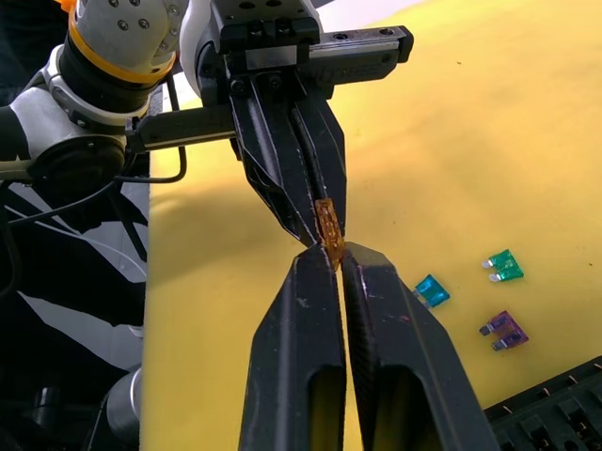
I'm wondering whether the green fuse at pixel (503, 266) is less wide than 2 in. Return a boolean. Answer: true
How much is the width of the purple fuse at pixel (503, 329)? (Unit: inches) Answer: 0.7
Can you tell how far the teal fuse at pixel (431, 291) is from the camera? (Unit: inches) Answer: 8.7
